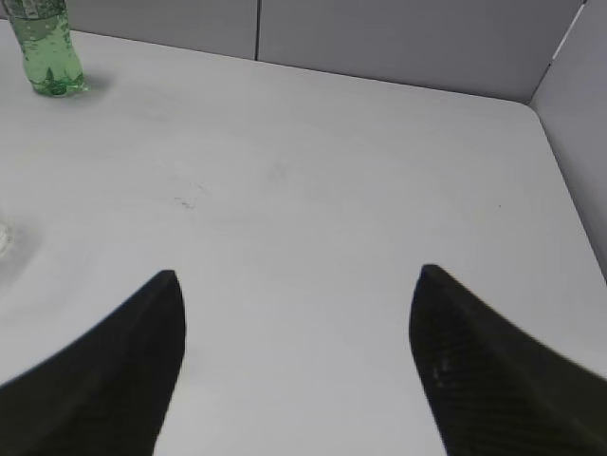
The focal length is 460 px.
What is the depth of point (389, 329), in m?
0.39
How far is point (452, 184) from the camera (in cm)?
52.4
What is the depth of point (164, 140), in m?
0.52
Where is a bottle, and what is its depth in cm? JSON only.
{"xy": [39, 21], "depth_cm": 49.0}
